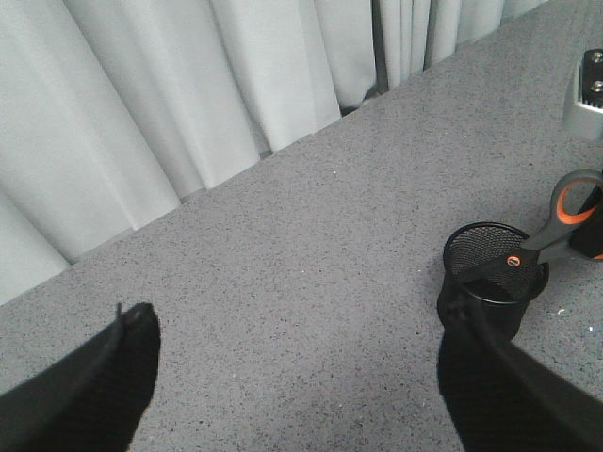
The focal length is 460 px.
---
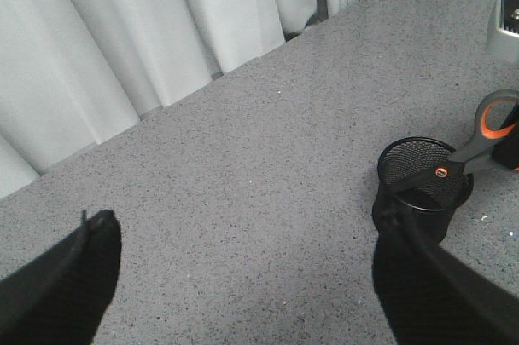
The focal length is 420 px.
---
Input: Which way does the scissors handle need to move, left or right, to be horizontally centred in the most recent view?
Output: left
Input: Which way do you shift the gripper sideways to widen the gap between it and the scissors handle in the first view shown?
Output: left
